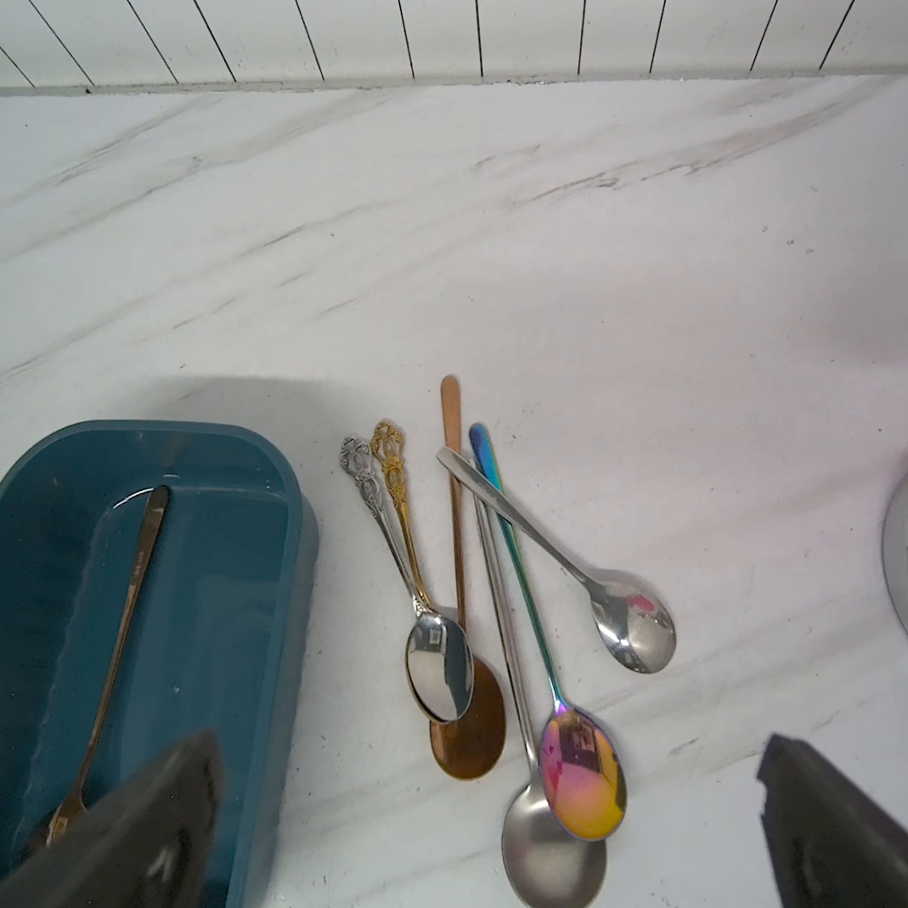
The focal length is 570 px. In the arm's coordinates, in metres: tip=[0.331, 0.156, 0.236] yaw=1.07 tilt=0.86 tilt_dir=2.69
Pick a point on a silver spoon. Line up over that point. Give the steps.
Silver spoon: pixel (632, 617)
Where the gripper would land: (517, 722)
Error right in the picture ≈ 0.062 m
Error up in the picture ≈ 0.049 m
Picture right, in the arm's axes = (cos(yaw), sin(yaw)) = (cos(1.07), sin(1.07)) = (0.480, 0.877)
Picture up, in the arm's axes = (-sin(yaw), cos(yaw)) = (-0.877, 0.480)
Move = error right × picture right + error up × picture up = 0.062 × (0.480, 0.877) + 0.049 × (-0.877, 0.480) = (-0.013, 0.078) m
Target = tip + move = (0.331, 0.156) + (-0.013, 0.078) = (0.318, 0.234) m
Length of the move = √((-0.013)² + 0.078²) = 0.079 m
Lined up to begin with (within 0.02 m)? 0.079 ≥ 0.02, so no
